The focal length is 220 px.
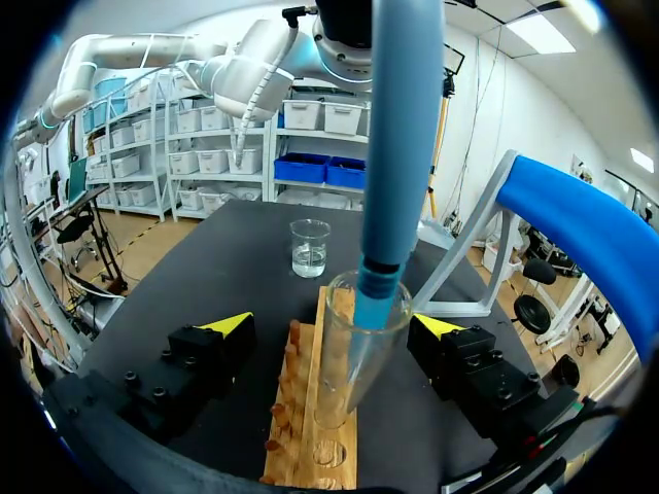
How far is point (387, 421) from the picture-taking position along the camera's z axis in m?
0.165

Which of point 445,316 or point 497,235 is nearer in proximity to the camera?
point 445,316

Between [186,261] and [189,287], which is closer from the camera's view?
[189,287]

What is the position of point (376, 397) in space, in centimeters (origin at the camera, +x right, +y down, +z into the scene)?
(4.7, 17.5, 19.2)

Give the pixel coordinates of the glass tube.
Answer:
(327, 407)

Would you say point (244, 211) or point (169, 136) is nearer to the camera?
point (244, 211)

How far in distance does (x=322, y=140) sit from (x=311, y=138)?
0.388 ft

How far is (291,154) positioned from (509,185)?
2064mm

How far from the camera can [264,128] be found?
152.9cm

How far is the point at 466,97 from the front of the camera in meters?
1.667

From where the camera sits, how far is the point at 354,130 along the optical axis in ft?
4.793

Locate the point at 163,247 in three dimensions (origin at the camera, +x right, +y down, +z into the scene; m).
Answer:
(-1.579, 0.063, 1.551)

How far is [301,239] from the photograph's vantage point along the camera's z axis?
1.083 ft

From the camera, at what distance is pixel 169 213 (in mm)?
2127

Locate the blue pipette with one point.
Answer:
(402,135)

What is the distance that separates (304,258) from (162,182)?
2.726 metres

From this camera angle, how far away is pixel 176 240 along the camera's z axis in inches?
66.06

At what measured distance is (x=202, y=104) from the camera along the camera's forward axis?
1.735m

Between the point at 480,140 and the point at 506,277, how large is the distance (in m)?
1.552
